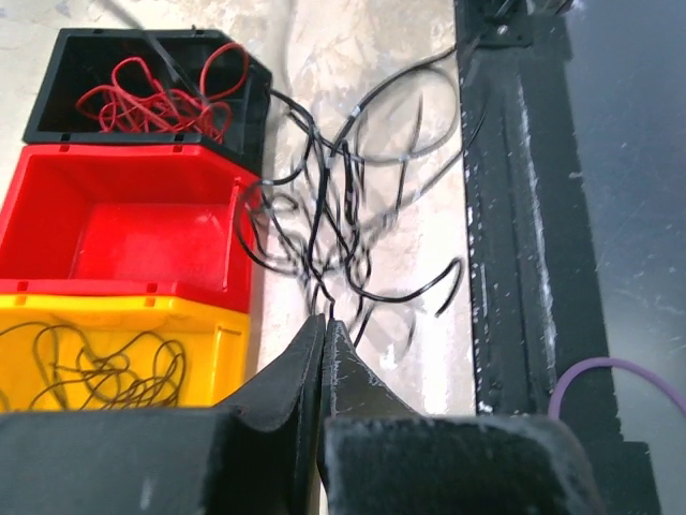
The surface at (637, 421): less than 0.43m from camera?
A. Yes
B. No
A. Yes
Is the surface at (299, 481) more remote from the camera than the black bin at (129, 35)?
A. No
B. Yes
A. No
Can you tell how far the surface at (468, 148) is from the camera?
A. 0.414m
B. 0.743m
A. 0.414m
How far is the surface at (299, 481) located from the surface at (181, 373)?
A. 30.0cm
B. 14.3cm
A. 30.0cm
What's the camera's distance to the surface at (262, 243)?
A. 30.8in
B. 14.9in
B. 14.9in
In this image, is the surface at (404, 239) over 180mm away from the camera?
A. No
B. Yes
B. Yes
